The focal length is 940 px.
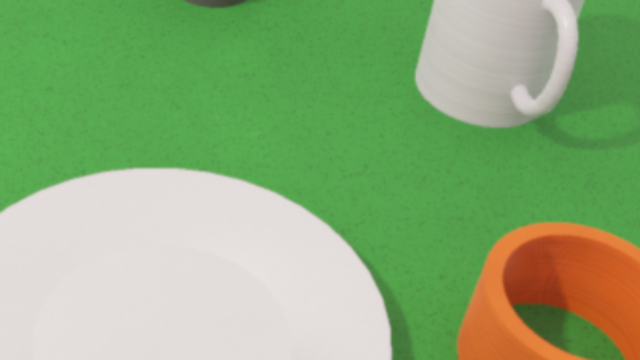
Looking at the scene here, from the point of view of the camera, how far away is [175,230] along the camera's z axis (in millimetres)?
462

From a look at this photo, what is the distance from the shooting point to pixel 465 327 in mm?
429

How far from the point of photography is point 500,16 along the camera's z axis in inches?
20.95

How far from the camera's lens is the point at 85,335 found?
0.41 metres

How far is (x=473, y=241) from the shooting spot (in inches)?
19.61

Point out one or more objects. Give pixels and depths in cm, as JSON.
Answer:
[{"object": "plate", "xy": [144, 338], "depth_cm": 41.2}, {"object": "mug", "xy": [507, 10], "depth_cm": 52.9}]

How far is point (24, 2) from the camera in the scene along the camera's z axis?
61.0 cm
